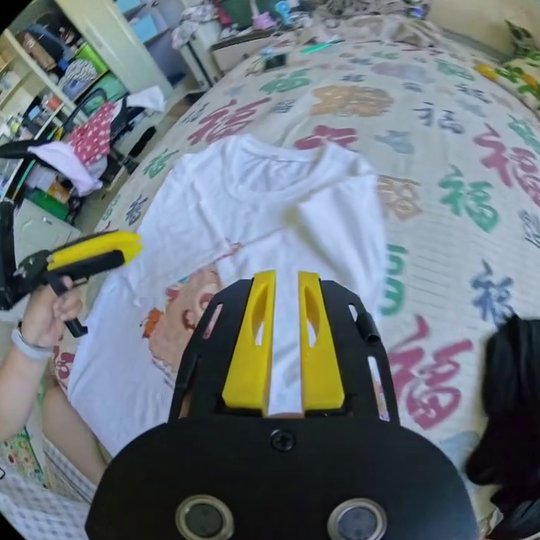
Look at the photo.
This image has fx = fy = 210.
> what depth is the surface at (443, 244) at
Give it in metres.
0.23 m
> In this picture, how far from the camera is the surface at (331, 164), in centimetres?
32 cm
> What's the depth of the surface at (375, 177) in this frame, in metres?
0.30 m
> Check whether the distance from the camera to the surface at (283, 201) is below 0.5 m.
yes
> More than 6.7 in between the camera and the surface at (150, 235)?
yes
